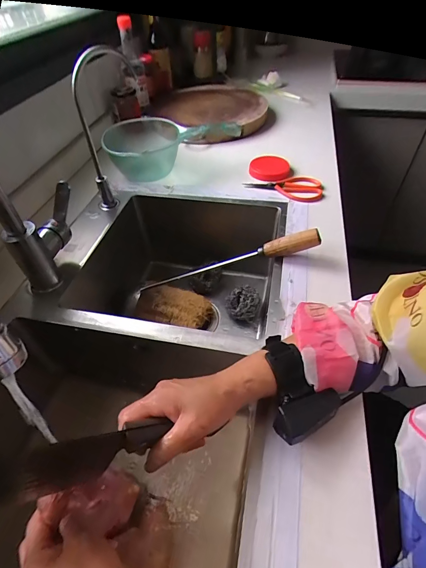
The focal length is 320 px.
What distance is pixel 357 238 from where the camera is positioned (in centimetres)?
146.8

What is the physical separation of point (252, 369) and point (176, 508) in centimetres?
25.1

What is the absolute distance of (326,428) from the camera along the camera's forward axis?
325 mm

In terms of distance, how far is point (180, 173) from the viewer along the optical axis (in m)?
0.729

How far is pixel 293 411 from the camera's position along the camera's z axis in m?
0.321

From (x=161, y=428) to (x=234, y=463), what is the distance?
23.8 centimetres

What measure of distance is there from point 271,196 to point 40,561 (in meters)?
0.604

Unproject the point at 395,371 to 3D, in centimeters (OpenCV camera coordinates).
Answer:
(19.1, 9.2, 33.1)

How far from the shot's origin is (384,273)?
5.032 feet

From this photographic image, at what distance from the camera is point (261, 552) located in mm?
274

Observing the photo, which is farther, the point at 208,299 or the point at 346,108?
the point at 346,108

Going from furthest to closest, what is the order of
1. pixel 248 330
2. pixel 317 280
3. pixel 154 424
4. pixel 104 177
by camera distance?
1. pixel 248 330
2. pixel 104 177
3. pixel 317 280
4. pixel 154 424

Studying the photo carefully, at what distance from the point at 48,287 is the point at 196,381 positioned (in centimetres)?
31.0

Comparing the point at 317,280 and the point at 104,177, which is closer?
the point at 317,280

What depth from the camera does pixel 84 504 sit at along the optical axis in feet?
1.008

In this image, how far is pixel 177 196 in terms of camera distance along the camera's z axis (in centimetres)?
65.9

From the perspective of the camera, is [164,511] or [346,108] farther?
[346,108]

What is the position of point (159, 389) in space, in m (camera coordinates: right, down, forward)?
(-0.051, 0.100, 0.300)

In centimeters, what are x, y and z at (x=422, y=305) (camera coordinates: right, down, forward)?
(19.6, 2.0, 29.4)

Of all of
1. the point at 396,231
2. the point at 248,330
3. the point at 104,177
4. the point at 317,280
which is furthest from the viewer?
the point at 396,231

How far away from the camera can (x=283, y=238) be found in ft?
1.630

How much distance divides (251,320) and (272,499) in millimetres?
396

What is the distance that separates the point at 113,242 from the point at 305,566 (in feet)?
2.150
